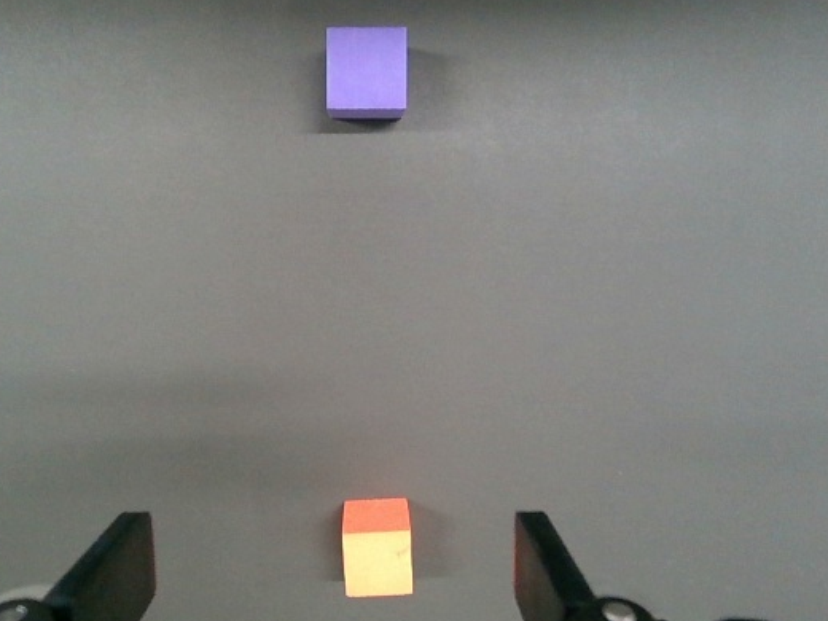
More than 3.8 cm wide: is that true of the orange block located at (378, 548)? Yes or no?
Yes

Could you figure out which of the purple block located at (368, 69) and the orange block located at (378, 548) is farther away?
The orange block sits farther back.

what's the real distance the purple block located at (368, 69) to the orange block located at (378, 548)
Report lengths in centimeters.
About 40.2 cm.

